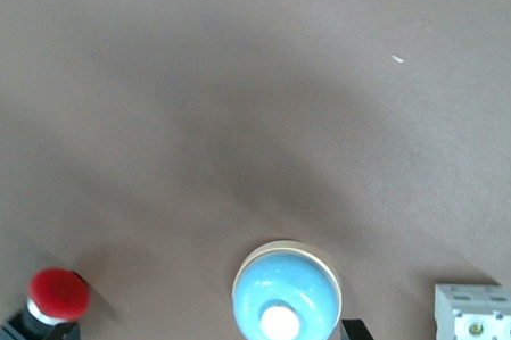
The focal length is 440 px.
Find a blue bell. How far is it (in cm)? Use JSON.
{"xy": [287, 299], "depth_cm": 22.3}
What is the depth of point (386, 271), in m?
0.249
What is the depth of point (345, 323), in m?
0.141
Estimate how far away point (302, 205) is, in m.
0.254
